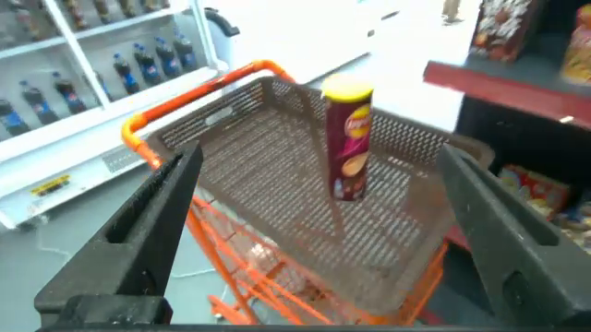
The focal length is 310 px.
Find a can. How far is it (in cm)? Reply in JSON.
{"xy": [347, 92], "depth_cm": 39.1}
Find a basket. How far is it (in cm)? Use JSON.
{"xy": [366, 263], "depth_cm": 44.1}
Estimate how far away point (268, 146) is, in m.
0.653
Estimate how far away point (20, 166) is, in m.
1.290
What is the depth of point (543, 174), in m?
0.744
